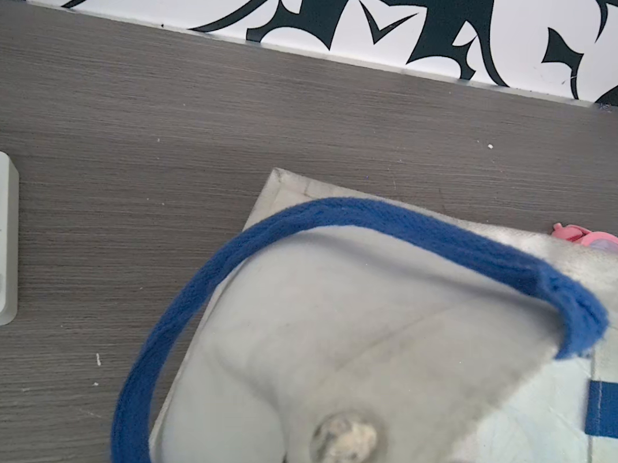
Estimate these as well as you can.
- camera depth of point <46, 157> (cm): 38
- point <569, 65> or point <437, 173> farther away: point <569, 65>
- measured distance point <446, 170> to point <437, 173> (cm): 2
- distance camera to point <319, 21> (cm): 54
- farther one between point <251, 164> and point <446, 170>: point <446, 170>
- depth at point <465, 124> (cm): 57
